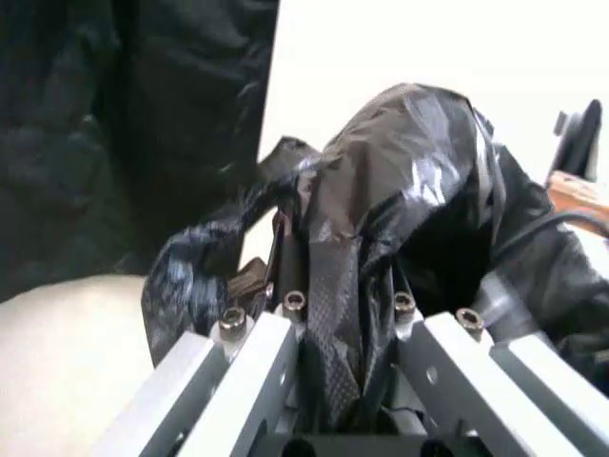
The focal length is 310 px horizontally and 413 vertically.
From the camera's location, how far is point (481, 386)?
0.064 metres

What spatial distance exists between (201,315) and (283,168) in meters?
0.056

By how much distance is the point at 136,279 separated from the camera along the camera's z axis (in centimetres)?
38.8

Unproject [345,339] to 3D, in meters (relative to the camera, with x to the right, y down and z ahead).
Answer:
(0.012, 0.023, 0.087)

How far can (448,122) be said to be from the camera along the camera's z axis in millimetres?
124

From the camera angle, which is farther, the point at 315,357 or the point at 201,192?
the point at 201,192

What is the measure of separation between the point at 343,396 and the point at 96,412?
45.5 centimetres

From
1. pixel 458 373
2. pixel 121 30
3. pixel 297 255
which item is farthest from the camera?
pixel 121 30

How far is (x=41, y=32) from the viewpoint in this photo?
0.230 meters

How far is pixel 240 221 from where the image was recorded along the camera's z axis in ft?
0.423

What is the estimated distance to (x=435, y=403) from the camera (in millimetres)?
78

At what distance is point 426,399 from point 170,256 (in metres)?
0.098

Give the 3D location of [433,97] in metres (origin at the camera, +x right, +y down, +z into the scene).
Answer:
(0.056, -0.043, 0.130)

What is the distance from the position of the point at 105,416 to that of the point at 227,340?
0.442 meters

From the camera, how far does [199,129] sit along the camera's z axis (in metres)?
0.337

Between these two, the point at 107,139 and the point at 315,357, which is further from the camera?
the point at 107,139

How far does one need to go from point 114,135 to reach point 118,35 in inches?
2.92

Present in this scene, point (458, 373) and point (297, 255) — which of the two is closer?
point (458, 373)

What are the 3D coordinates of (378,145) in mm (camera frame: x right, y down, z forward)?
(29, -25, 116)

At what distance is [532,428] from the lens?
5.6cm

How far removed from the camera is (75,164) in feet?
0.972

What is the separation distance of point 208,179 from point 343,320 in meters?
0.302

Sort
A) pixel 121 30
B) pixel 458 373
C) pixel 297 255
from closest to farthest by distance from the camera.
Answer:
pixel 458 373 → pixel 297 255 → pixel 121 30
